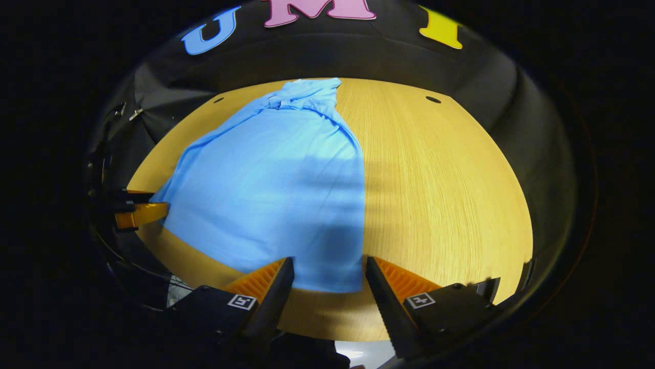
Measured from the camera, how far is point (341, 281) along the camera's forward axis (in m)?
0.118

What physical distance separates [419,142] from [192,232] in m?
0.349

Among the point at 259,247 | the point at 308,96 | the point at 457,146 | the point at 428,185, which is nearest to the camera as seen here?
the point at 259,247

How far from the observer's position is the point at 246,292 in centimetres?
7.3

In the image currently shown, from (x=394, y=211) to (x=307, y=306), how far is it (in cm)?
13.0

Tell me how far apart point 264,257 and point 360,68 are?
2.166 feet

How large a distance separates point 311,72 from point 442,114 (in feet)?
1.598

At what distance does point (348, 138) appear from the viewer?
224 millimetres

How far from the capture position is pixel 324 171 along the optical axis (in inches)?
7.39

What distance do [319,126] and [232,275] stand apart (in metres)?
0.259

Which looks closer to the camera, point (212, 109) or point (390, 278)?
point (390, 278)

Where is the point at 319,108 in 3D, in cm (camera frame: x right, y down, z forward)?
(-1.6, -17.4, 28.0)

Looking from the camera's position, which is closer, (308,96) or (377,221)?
(377,221)

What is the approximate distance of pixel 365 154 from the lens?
0.669 ft

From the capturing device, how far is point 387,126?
24.6cm

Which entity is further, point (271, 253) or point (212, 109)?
point (212, 109)

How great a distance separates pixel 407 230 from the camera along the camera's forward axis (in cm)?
13.9

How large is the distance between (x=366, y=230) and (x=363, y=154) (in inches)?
4.45

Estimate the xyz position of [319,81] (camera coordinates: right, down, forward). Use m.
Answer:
(-0.029, -0.415, 0.447)

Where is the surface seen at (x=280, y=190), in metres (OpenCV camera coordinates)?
(-0.052, 0.002, 0.175)

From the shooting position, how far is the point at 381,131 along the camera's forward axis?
236mm

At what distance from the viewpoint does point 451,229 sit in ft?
0.437

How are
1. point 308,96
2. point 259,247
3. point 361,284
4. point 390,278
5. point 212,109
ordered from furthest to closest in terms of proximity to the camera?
point 212,109
point 308,96
point 259,247
point 361,284
point 390,278
